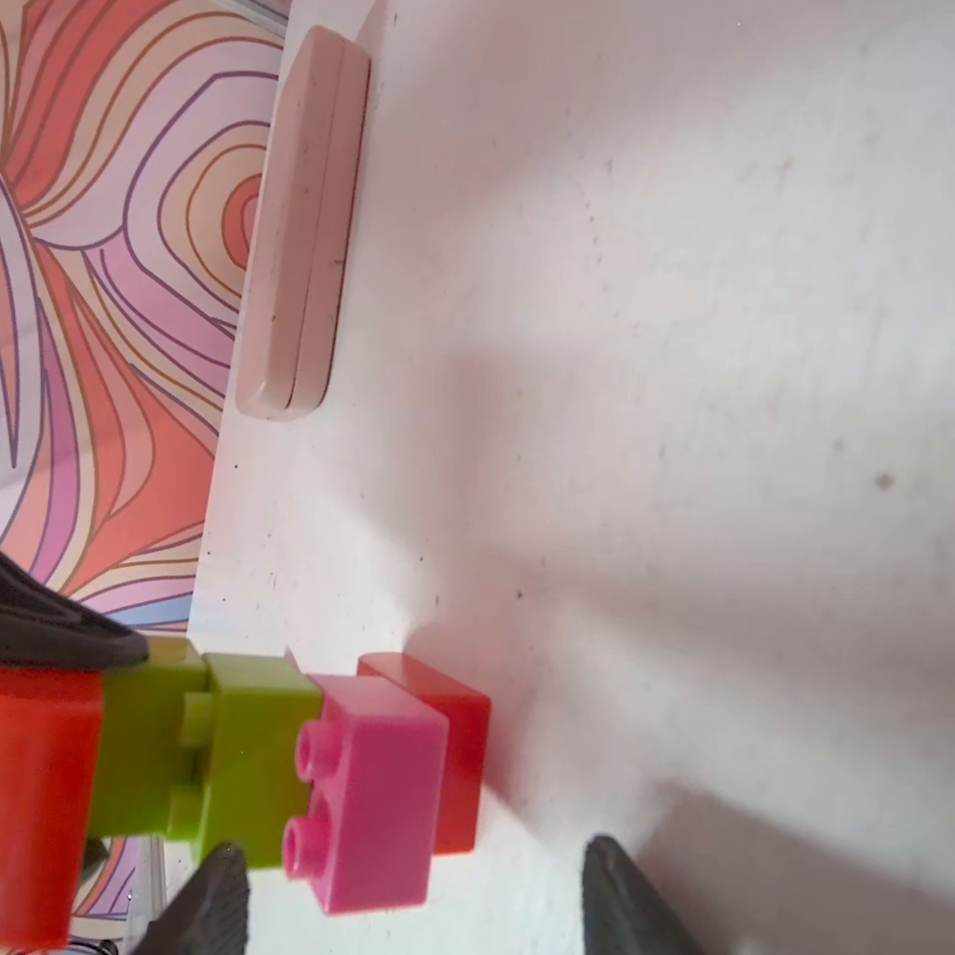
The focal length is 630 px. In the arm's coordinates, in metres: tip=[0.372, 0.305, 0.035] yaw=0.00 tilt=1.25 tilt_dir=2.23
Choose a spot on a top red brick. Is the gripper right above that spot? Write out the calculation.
Top red brick: pixel (9, 801)
Spot straight below the gripper: (582, 865)
Offset right in the picture ≈ -0.027 m
Offset up in the picture ≈ 0.009 m
Picture right, in the arm's axes = (cos(yaw), sin(yaw)) = (cos(0.00), sin(0.00)) = (1.000, 0.000)
Picture up, in the arm's axes = (-sin(yaw), cos(yaw)) = (0.000, 1.000)
Move = offset right * picture right + offset up * picture up = -0.027 * (1.000, 0.000) + 0.009 * (0.000, 1.000) = (-0.027, 0.009) m
Target = tip + move = (0.372, 0.305) + (-0.027, 0.009) = (0.345, 0.314) m
Length of the move = sqrt((-0.027)^2 + 0.009^2) = 0.028 m
Lined up (within 0.02 m)? 0.028 >= 0.02, so no
